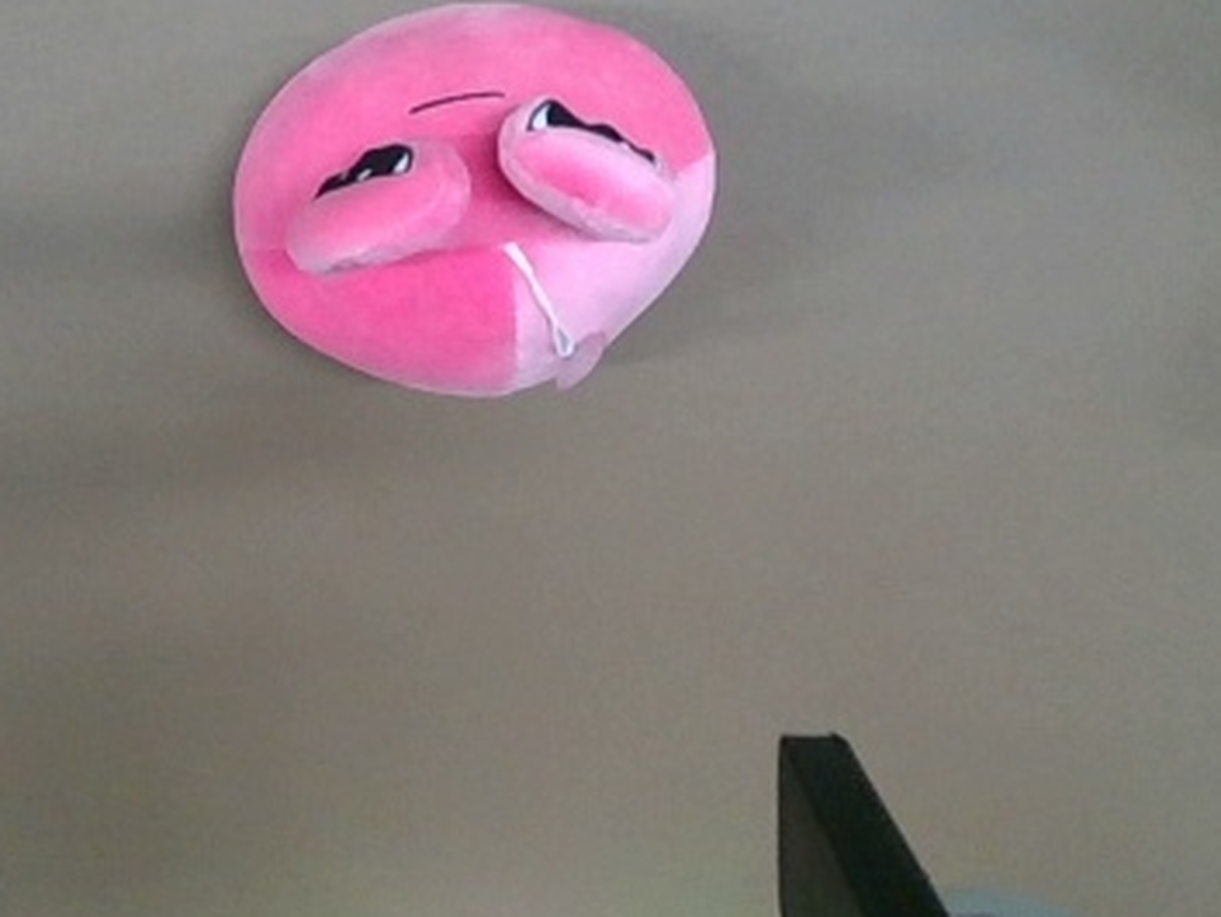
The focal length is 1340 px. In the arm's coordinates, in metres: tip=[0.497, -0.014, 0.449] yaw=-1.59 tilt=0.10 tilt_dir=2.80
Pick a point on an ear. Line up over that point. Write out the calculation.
Ear: at (399, 202)
Spot straight below the gripper: (459, 263)
Offset right in the picture: about -0.017 m
Offset up in the picture: about 0.028 m
Picture right, in the arm's axes = (cos(yaw), sin(yaw)) = (cos(-1.59), sin(-1.59)) = (-0.019, -1.000)
Picture up, in the arm's axes = (-sin(yaw), cos(yaw)) = (1.000, -0.019)
Move = offset right * picture right + offset up * picture up = -0.017 * (-0.019, -1.000) + 0.028 * (1.000, -0.019) = (0.028, 0.016) m
Target = tip + move = (0.497, -0.014) + (0.028, 0.016) = (0.525, 0.002) m
Distance to move = sqrt(0.028^2 + 0.016^2) = 0.032 m
Lined up before the move (within 0.02 m)? 0.032 >= 0.02, so no
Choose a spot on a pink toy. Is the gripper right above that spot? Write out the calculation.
Pink toy: at (475, 185)
Spot straight below the gripper: (459, 263)
Offset right in the picture: about 0.006 m
Offset up in the picture: about 0.027 m
Picture right, in the arm's axes = (cos(yaw), sin(yaw)) = (cos(-1.59), sin(-1.59)) = (-0.019, -1.000)
Picture up, in the arm's axes = (-sin(yaw), cos(yaw)) = (1.000, -0.019)
Move = offset right * picture right + offset up * picture up = 0.006 * (-0.019, -1.000) + 0.027 * (1.000, -0.019) = (0.027, -0.007) m
Target = tip + move = (0.497, -0.014) + (0.027, -0.007) = (0.524, -0.021) m
Distance to move = sqrt(0.027^2 + (-0.007)^2) = 0.028 m
Lined up (within 0.02 m)? 0.028 >= 0.02, so no
